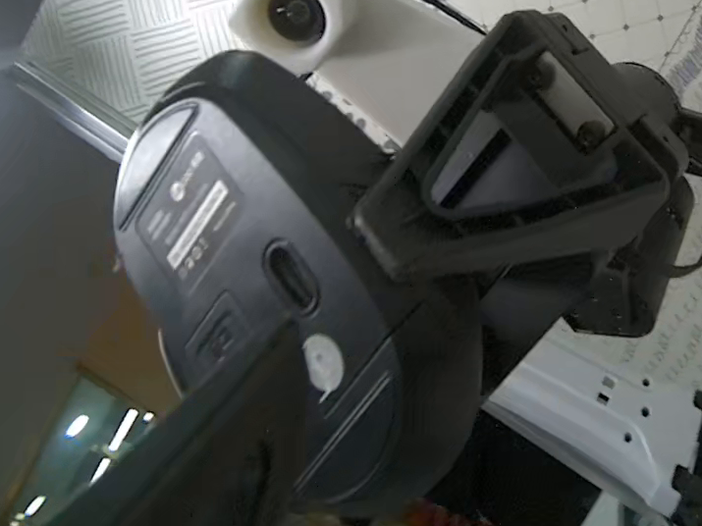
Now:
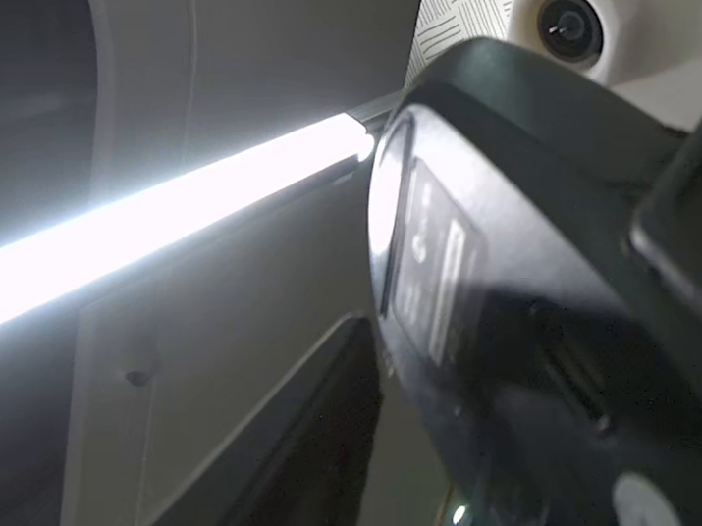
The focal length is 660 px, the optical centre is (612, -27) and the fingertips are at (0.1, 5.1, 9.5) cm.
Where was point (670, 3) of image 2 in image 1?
[385, 15]
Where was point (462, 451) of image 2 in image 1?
[184, 317]
